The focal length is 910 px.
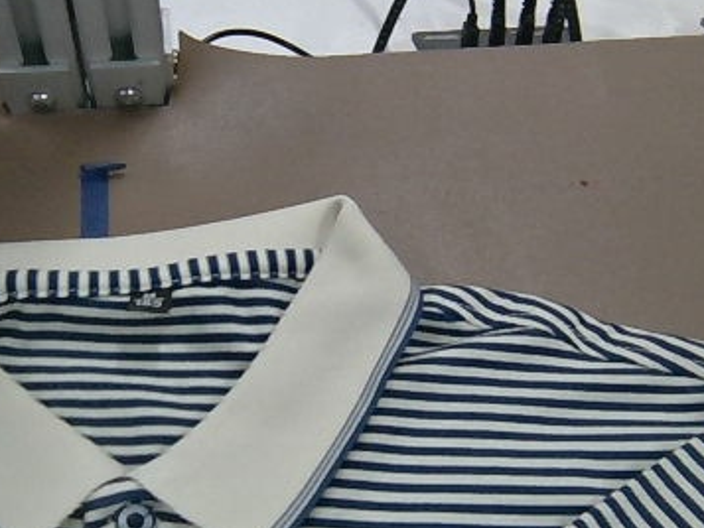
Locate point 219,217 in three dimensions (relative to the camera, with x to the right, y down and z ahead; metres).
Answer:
(-0.049, -0.017, 0.338)

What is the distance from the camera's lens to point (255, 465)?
10.83 inches

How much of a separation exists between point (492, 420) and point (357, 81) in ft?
0.521

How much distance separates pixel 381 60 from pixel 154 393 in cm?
17.9

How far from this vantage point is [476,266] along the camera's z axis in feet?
1.103

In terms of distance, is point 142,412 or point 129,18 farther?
point 129,18

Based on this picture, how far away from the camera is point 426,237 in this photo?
0.341 metres

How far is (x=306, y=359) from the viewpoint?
0.295 m

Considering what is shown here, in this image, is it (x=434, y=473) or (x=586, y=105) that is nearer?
(x=434, y=473)

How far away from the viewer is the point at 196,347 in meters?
0.305

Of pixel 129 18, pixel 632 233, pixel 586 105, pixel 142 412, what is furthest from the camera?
pixel 586 105

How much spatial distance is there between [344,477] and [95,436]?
0.080m

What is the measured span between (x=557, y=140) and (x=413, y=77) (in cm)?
6.5

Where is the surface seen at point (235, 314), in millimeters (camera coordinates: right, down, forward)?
(-39, 17, 306)

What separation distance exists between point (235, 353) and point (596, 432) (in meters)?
0.120

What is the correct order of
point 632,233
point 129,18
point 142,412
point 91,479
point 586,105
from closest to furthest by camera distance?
1. point 91,479
2. point 142,412
3. point 129,18
4. point 632,233
5. point 586,105

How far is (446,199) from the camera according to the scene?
0.352 m

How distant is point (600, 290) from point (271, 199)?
125mm

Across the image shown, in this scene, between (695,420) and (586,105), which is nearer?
(695,420)

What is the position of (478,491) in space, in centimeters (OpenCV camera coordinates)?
(3.9, 7.1, 28.2)

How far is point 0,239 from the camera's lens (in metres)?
0.323

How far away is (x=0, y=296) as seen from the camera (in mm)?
295

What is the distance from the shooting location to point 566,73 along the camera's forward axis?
39.7 cm
